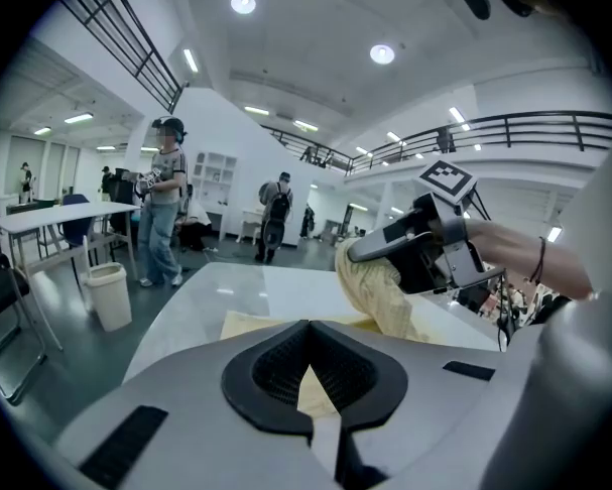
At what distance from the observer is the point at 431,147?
2739 millimetres

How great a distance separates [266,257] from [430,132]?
4.70 m

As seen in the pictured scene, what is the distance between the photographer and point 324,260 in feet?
12.44

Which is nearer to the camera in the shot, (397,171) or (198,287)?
(198,287)

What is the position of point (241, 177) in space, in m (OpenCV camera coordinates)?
(-1.543, -1.607, 3.323)

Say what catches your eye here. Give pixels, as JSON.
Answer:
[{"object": "thin slit", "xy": [311, 387]}]

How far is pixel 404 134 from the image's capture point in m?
4.92

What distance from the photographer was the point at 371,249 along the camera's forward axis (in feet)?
0.58

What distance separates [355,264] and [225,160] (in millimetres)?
3969

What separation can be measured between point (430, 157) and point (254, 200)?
406.5 cm

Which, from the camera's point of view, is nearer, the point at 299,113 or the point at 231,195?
the point at 231,195

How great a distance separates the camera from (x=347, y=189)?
5.57 meters

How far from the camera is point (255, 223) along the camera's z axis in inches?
136.62

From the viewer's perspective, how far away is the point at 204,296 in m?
0.31

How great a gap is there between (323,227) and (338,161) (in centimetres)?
289.8

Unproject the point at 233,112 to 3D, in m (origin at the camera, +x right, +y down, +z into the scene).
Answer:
(-1.779, -3.245, 2.827)

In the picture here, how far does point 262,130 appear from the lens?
320.6 centimetres
